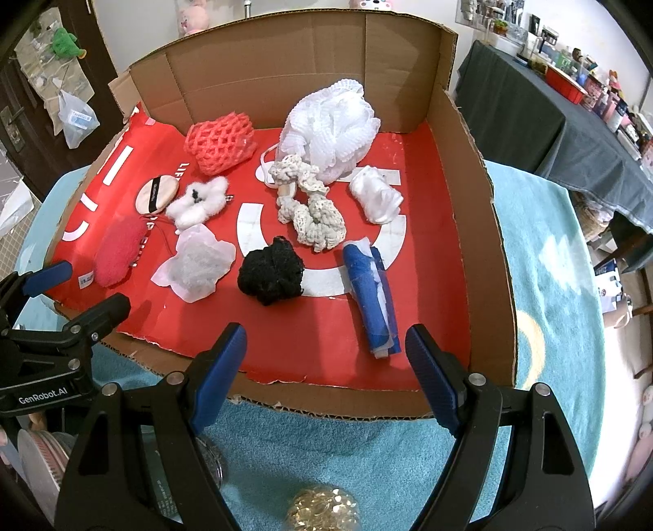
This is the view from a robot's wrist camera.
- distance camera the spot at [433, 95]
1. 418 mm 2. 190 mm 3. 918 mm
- 2
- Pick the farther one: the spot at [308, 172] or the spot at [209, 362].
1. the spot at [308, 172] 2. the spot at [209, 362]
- 1
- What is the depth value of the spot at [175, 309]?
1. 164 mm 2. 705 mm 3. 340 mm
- 1
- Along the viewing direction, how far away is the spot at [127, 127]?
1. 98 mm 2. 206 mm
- 2
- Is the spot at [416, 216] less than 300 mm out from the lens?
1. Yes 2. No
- 1
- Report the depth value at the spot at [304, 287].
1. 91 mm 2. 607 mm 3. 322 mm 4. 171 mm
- 4
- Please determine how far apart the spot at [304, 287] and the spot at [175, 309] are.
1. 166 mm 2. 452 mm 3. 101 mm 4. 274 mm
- 3
